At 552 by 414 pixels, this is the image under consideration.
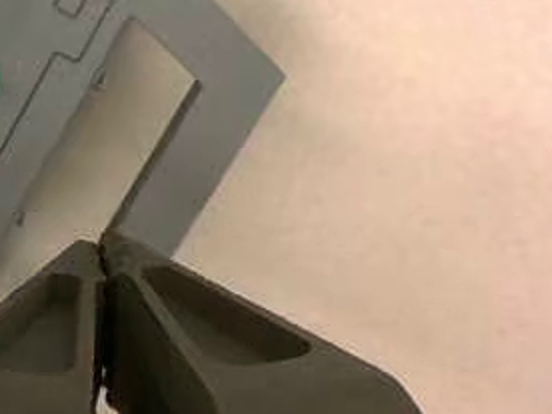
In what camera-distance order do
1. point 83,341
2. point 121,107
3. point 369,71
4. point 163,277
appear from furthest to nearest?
1. point 369,71
2. point 121,107
3. point 163,277
4. point 83,341

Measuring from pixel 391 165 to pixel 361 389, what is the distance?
20.3 centimetres

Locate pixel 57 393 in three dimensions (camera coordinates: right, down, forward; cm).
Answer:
(-2.1, 1.8, 8.1)

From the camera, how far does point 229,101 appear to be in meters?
0.192

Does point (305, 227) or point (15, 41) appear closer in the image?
point (15, 41)

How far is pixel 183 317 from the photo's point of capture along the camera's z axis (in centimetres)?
10.6

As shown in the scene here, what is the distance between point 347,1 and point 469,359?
0.404 feet

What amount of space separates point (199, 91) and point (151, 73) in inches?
2.55

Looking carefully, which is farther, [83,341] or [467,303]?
[467,303]

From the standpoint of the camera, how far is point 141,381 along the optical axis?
114 millimetres

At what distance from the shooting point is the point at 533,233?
29.7cm

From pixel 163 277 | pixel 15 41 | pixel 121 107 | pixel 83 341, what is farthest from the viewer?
pixel 121 107

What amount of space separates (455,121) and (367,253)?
50 millimetres

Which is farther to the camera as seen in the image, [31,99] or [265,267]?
[265,267]

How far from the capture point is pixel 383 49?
0.910 ft

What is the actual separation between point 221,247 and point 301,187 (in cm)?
3.3

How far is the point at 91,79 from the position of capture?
18.7 centimetres

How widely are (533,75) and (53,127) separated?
0.159 meters

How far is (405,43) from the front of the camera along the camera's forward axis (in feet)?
0.911

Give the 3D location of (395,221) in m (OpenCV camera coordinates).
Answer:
(0.035, 0.004, 0.293)

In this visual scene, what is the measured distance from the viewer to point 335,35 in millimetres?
275

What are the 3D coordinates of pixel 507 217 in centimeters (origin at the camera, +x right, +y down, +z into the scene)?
(6.9, 0.2, 29.5)

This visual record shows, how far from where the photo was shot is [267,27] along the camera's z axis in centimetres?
27.2
